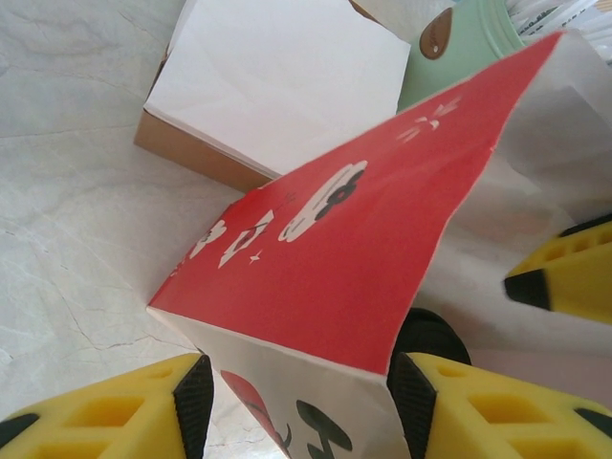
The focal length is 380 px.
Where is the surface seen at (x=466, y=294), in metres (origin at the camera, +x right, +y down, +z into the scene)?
(0.108, 0.041, 0.244)

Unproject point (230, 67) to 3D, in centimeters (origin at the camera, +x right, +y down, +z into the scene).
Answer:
(-5.2, -12.2, 28.0)

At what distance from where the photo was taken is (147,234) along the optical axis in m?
0.289

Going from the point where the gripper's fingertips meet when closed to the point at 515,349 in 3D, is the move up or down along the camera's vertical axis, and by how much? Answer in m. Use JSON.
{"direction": "down", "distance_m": 0.041}

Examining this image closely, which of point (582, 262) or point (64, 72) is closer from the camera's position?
point (582, 262)

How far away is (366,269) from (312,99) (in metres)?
0.261

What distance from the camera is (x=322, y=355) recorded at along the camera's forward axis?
7.2cm

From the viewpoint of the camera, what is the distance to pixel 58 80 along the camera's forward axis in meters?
0.276

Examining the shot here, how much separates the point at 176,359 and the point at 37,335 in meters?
0.218

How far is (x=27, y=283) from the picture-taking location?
0.246m

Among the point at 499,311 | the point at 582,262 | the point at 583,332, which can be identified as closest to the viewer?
the point at 582,262

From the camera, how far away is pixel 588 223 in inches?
6.81

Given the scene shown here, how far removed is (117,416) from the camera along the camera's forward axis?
2.75 inches

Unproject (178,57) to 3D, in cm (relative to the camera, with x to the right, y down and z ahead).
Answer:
(-8.5, -12.1, 26.1)

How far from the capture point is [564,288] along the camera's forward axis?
0.179 meters

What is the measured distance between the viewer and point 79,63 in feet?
0.937

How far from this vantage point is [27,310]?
0.244 metres

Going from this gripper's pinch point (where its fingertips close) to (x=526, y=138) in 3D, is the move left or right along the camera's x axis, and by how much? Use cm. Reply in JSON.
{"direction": "right", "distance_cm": 8.2}

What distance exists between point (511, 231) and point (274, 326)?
152 mm

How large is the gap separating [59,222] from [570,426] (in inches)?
11.63

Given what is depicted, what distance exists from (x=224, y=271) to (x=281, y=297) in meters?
0.070

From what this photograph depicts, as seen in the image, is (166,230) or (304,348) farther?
(166,230)

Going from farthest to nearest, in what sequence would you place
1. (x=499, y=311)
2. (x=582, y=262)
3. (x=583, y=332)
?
(x=499, y=311) > (x=583, y=332) > (x=582, y=262)

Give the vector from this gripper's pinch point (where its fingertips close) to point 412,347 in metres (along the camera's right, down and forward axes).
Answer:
(0.069, 0.037, 0.139)

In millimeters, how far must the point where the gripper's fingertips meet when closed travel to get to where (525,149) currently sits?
118

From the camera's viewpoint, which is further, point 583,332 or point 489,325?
point 489,325

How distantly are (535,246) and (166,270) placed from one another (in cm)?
24.6
